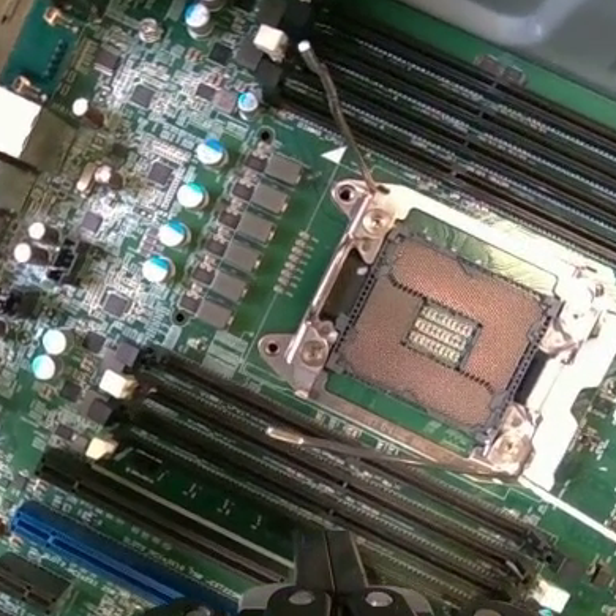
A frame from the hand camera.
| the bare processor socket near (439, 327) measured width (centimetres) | 9 |
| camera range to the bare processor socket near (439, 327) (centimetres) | 20 |
